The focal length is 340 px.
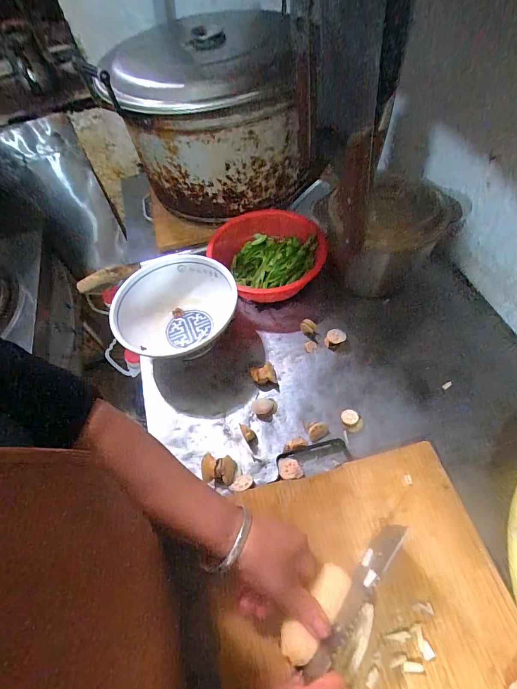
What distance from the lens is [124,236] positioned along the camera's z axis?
3.588 feet

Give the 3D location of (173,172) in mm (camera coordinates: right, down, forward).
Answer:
(-161, -324, 641)

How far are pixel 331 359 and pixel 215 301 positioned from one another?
221 millimetres

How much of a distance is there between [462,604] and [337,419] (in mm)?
237

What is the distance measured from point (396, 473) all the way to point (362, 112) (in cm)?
56.9

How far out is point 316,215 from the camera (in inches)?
24.81

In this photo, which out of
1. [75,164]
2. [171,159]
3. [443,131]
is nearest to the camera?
[171,159]

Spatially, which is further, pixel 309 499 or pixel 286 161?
pixel 286 161

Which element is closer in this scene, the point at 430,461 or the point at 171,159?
the point at 430,461

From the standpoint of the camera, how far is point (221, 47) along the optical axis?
1.850ft

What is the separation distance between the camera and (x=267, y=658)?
34.4 centimetres

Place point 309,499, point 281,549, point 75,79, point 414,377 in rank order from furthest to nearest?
point 75,79 > point 414,377 > point 309,499 > point 281,549

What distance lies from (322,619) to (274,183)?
2.195ft

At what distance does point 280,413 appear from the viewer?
51.3cm

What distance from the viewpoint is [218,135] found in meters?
0.569

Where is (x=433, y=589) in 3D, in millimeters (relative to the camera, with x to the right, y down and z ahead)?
(186, 260, 362)

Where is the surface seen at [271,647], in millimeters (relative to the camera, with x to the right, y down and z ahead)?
(14, 309, 348)

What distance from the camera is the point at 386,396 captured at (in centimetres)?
51.5

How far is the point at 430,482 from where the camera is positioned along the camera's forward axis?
0.419m

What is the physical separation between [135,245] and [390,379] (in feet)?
3.038

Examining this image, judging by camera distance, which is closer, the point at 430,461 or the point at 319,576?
the point at 319,576

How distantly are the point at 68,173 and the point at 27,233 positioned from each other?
8.15 inches

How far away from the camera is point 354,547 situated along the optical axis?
0.392 m
